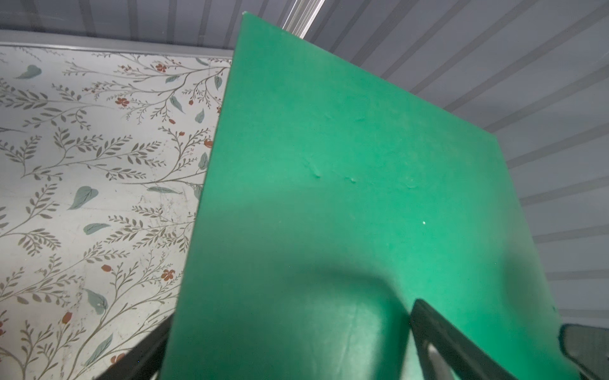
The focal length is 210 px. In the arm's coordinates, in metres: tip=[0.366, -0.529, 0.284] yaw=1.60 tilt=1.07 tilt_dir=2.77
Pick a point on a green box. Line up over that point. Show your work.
Green box: pixel (329, 180)
Spot straight below the gripper: (304, 310)
Error right in the picture: about 0.001 m
Error up in the picture: about 0.054 m
Picture right, in the arm's axes = (cos(yaw), sin(yaw)) = (cos(1.60), sin(1.60)) = (-0.029, 1.000)
Picture up, in the arm's axes = (-sin(yaw), cos(yaw)) = (-1.000, -0.029)
Move = error right * picture right + error up * picture up = 0.001 * (-0.029, 1.000) + 0.054 * (-1.000, -0.029) = (-0.054, -0.001) m
New position = tip + move = (0.366, -0.529) + (-0.054, -0.001) = (0.312, -0.530) m
Distance to move = sqrt((-0.054)^2 + (-0.001)^2) = 0.054 m
Already lined up (within 0.02 m)? 0.054 >= 0.02, so no
